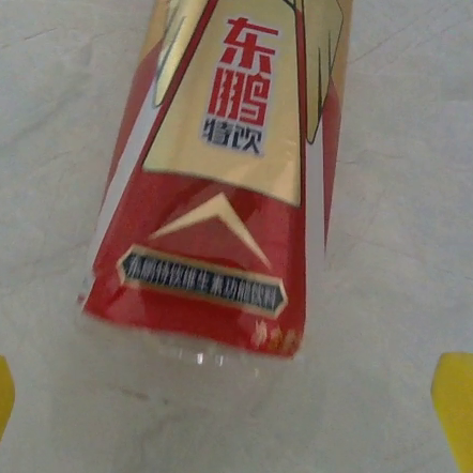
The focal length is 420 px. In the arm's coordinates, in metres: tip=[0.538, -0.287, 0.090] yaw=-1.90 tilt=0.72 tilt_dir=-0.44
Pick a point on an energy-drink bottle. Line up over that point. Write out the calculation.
Energy-drink bottle: at (225, 164)
Where the gripper would land: (203, 357)
Gap right in the picture: about 0.001 m
Gap up in the picture: about 0.048 m
Picture right, in the arm's axes = (cos(yaw), sin(yaw)) = (cos(-1.90), sin(-1.90)) = (-0.323, -0.946)
Picture up, in the arm's axes = (-sin(yaw), cos(yaw)) = (0.946, -0.323)
Move = gap right * picture right + gap up * picture up = 0.001 * (-0.323, -0.946) + 0.048 * (0.946, -0.323) = (0.045, -0.016) m
New position = tip + move = (0.538, -0.287) + (0.045, -0.016) = (0.583, -0.303) m
Length of the move = sqrt(0.045^2 + (-0.016)^2) = 0.048 m
Lined up before moving (within 0.02 m)? 0.048 >= 0.02, so no
